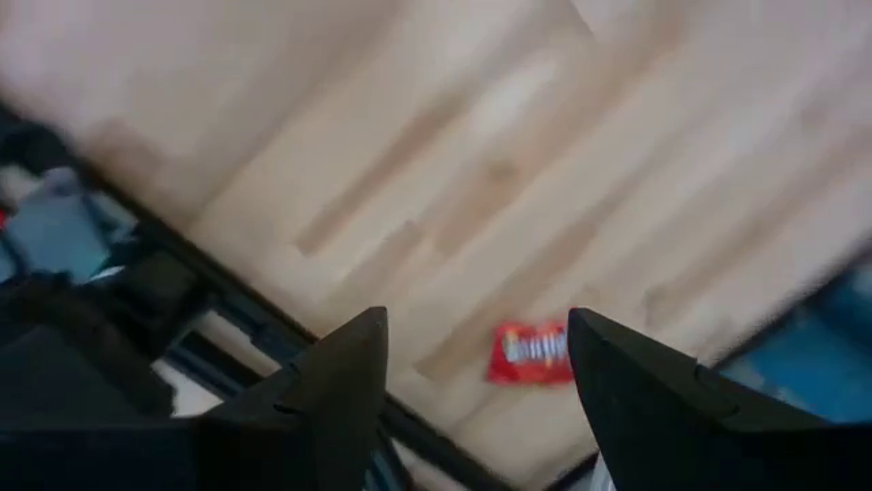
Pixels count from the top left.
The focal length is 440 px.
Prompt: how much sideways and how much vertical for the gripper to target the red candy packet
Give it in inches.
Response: Right 2.3 in, then down 5.4 in

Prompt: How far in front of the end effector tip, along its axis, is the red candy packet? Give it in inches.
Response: Around 7.8 in

